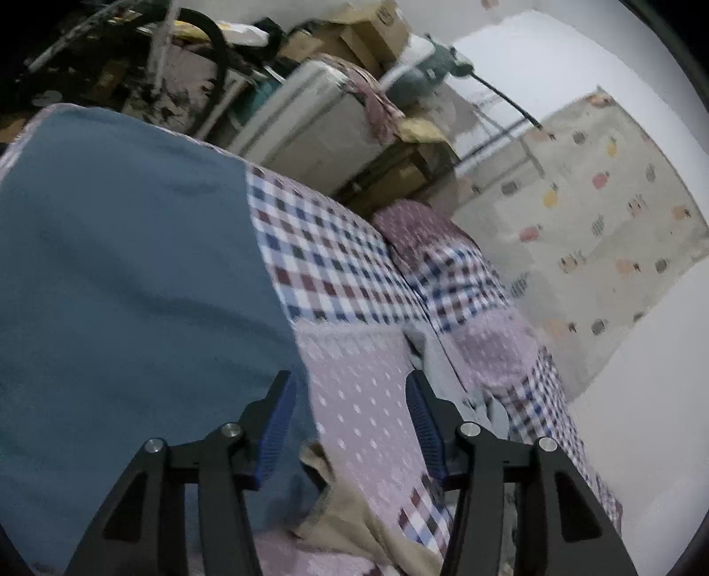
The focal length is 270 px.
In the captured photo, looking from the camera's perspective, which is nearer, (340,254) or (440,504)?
(440,504)

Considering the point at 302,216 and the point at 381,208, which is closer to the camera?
the point at 302,216

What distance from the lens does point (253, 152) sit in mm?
821

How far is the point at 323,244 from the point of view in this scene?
440 mm

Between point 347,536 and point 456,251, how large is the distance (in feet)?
2.381

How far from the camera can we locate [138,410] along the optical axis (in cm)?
9.9

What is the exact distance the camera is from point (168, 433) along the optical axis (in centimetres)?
10.5

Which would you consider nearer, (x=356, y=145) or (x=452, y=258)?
(x=452, y=258)

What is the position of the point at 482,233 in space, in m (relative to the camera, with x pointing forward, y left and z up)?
(1.151, -0.626, 0.350)

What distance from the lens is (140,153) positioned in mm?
161

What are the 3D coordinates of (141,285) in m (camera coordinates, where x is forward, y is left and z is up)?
(0.133, 0.130, 0.013)

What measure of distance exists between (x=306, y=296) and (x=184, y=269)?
0.167m

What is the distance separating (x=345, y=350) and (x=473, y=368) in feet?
1.610

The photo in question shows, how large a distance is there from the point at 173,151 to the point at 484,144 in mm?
1270

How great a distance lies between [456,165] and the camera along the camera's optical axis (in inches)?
42.99

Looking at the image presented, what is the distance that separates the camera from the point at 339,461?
20.7 cm

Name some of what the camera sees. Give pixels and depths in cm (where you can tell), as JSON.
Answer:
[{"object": "large blue blanket", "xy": [123, 309], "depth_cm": 11.7}, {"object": "white case", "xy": [309, 128], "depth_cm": 73.2}, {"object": "pillow", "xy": [447, 261], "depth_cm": 70.8}, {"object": "pineapple-print cloth", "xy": [598, 213]}, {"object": "sheet", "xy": [359, 377], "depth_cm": 31.9}, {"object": "beige garment", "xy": [350, 523]}]

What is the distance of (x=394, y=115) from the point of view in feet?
2.606
